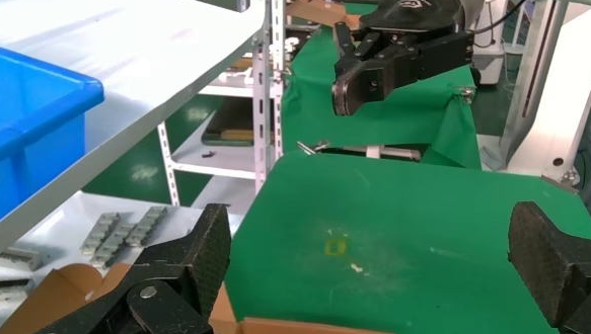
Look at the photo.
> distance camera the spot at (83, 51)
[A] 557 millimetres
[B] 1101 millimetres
A
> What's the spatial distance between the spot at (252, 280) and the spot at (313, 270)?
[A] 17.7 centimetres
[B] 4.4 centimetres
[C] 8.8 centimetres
C
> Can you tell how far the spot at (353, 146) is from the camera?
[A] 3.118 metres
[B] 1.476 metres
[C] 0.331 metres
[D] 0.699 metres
B
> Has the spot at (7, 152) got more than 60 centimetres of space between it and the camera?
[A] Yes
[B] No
B
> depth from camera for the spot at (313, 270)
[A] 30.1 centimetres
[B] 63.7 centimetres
B
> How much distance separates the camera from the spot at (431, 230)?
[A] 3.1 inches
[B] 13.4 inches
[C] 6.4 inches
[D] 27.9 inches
D
